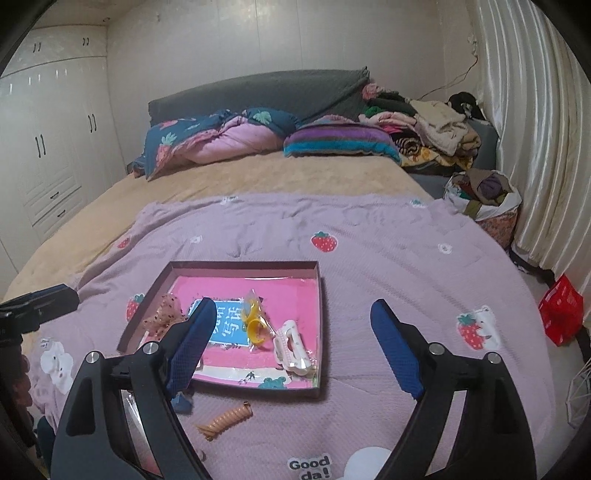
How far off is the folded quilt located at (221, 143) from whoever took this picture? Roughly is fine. 119 cm
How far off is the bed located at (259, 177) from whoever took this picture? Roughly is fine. 91 cm
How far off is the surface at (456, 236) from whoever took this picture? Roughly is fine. 45 cm
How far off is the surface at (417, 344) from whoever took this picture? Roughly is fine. 7 cm
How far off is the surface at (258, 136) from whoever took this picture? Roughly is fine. 120 cm
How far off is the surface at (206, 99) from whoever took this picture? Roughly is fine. 169 cm
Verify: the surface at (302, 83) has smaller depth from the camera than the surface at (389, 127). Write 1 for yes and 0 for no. 0
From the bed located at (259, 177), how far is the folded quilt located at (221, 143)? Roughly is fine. 50 cm
